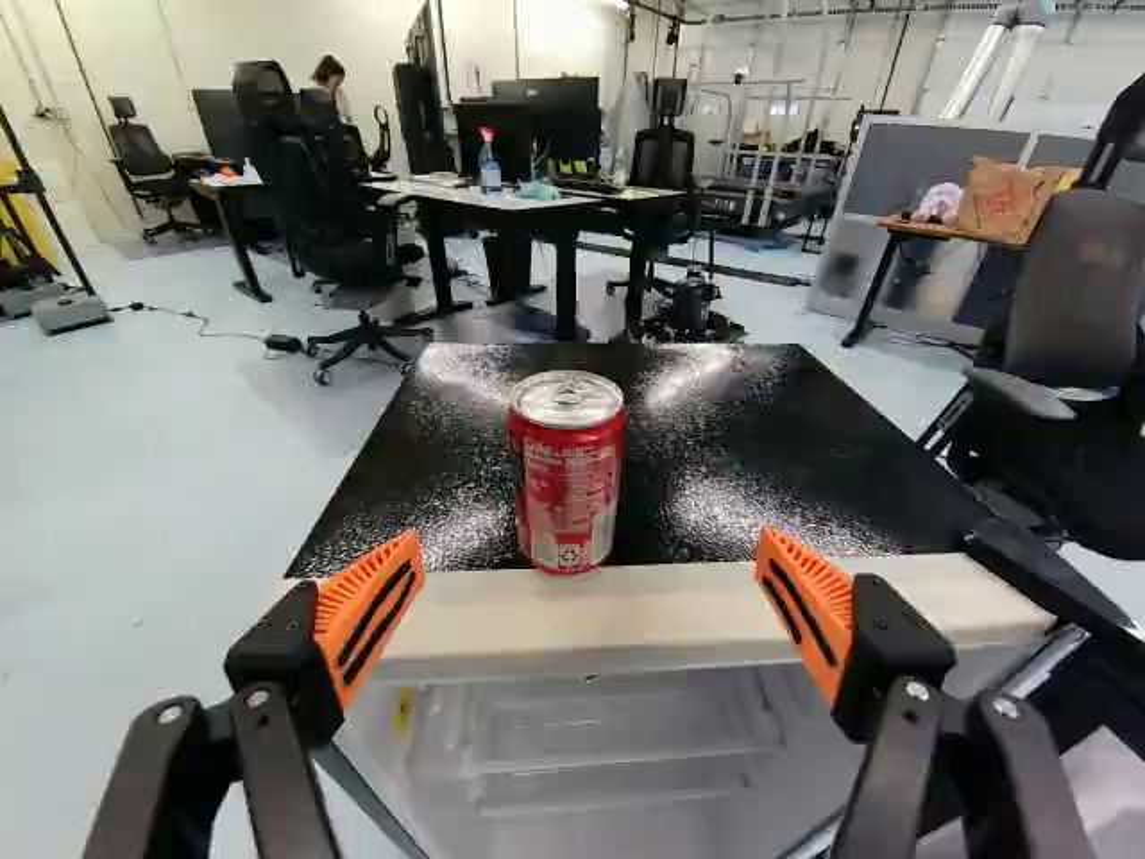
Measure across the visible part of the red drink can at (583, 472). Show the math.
Physical size ≈ 5.0 cm
Edge pixels: (519, 472), (619, 472)
Apparent size = 619 − 519 = 100 px
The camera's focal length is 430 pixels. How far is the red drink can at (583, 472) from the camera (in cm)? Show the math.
Distance = focal length × physical size ÷ apparent size = 430 × 5.0 ÷ 100 = 21.5 cm
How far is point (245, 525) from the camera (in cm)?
130.2
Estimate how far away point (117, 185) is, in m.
4.13
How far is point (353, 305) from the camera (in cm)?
194.1
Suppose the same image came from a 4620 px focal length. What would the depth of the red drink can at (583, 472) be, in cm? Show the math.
Distance = focal length × physical size ÷ apparent size = 4620 × 5.0 ÷ 100 = 231.0 cm
